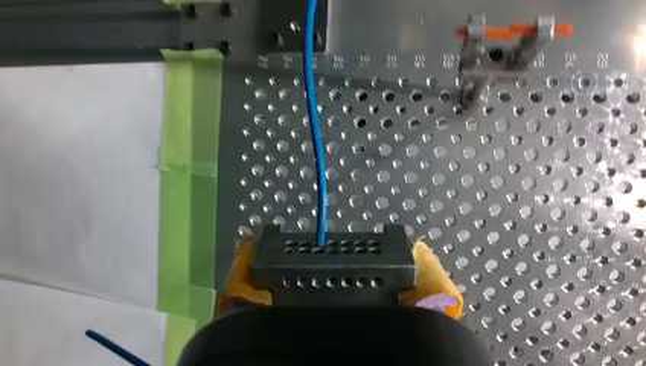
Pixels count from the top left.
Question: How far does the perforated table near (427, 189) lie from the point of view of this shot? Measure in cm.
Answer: 33.8 centimeters

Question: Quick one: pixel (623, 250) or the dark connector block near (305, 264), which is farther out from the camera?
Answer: pixel (623, 250)

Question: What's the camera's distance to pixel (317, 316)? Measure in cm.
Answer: 8.3 centimeters

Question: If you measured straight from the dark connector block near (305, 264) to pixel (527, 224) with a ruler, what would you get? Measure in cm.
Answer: 25.2 centimeters

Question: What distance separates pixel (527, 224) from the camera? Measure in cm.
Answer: 32.2 centimeters

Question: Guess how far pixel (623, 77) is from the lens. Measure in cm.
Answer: 30.5 centimeters

